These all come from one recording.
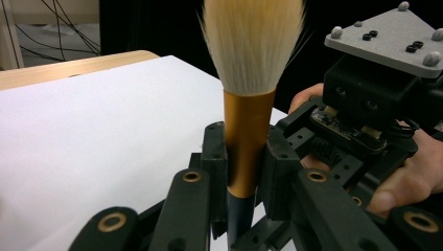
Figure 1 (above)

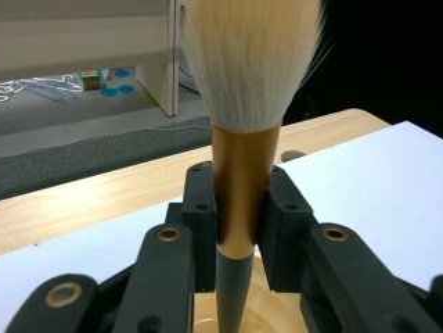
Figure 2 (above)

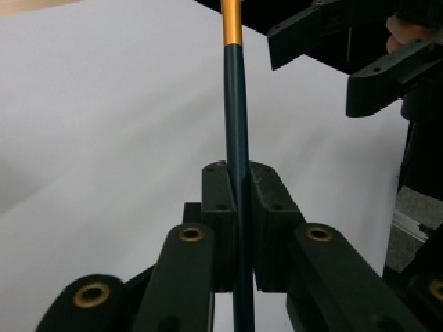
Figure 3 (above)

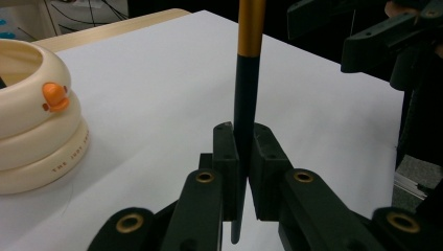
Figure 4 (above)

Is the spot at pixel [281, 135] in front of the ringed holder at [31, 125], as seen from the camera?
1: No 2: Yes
1
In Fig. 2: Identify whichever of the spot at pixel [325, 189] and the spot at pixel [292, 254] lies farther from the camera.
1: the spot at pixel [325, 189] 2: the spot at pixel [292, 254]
1
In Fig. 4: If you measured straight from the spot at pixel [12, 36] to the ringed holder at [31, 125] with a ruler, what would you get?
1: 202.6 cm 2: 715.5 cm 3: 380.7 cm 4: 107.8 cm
1
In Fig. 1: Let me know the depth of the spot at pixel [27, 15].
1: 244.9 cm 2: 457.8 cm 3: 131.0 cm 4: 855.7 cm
3
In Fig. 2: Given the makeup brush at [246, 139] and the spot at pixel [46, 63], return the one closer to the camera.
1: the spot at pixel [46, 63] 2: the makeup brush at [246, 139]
2
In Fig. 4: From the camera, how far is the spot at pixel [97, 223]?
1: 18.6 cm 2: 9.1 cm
1
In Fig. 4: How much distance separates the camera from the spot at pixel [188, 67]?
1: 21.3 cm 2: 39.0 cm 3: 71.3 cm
2
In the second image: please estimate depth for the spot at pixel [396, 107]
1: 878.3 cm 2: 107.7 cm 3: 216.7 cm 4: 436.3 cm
2
